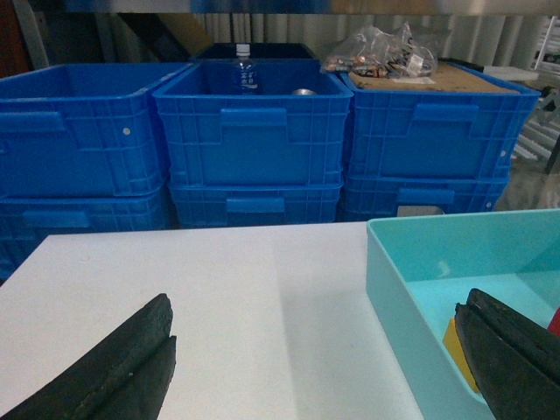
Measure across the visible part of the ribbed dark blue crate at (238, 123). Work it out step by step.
True size ~ 29.0 cm
Edges: (164, 123), (344, 123)
Size in pixels = 344 - 164 = 180 px
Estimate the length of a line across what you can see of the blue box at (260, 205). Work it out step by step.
True size ~ 29.2 cm
Edges: (176, 207), (336, 204)
Size in pixels = sqrt((336 - 176)**2 + (207 - 204)**2) = 160 px
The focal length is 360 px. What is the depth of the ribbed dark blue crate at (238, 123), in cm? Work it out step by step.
Distance = focal length * true size / size in pixels = 360 * 29.0 / 180 = 58.0 cm
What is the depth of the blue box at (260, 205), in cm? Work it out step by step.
Distance = focal length * true size / size in pixels = 360 * 29.2 / 160 = 65.7 cm
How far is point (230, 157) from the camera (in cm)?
59.6
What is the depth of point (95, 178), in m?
0.56
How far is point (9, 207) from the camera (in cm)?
58.0
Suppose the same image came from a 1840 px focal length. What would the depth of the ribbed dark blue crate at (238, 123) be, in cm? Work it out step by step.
Distance = focal length * true size / size in pixels = 1840 * 29.0 / 180 = 296.4 cm
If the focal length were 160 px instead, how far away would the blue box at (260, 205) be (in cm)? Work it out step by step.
Distance = focal length * true size / size in pixels = 160 * 29.2 / 160 = 29.2 cm
